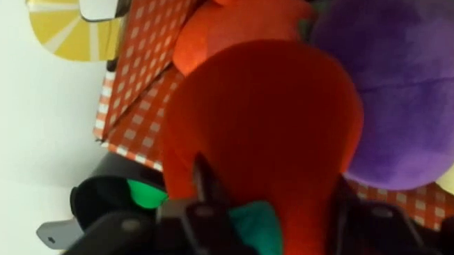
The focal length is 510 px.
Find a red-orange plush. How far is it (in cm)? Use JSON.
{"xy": [264, 109], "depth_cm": 15.2}
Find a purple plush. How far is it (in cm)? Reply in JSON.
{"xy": [394, 28], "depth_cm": 19.0}
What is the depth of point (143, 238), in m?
0.117
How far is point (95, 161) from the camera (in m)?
0.424
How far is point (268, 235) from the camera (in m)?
0.132
